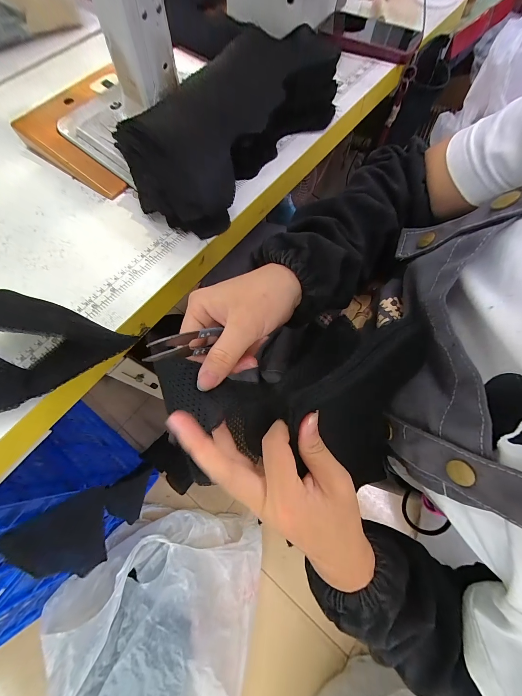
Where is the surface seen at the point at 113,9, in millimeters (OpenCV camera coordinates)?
(-147, -336, 257)

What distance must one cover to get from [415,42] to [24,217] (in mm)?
661

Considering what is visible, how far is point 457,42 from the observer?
0.536 m

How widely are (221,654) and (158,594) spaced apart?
0.751 feet

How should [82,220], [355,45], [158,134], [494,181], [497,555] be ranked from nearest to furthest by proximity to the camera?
[497,555], [494,181], [158,134], [82,220], [355,45]

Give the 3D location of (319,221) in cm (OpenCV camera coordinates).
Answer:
(4.9, -10.5, 21.5)

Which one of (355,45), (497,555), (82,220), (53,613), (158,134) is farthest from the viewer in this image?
(53,613)

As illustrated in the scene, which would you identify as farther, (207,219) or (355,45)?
(355,45)

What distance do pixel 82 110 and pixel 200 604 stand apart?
1098 mm

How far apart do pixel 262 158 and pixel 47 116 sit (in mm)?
308

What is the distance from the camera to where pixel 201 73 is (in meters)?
0.302

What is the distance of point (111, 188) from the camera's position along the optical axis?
13.35 inches

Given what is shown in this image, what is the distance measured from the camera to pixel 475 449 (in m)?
0.157

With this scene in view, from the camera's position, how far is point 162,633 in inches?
25.83

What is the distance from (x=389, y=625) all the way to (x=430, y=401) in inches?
5.85

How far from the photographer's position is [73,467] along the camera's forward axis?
1.969 feet

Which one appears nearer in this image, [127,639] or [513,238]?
[513,238]

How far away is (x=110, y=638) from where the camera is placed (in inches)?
26.57

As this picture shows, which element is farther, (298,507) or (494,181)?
(494,181)

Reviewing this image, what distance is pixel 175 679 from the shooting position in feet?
2.100

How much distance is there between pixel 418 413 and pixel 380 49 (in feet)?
1.834

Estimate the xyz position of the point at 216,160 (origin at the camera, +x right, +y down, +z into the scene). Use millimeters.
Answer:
(-49, -208, 286)

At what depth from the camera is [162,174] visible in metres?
0.269
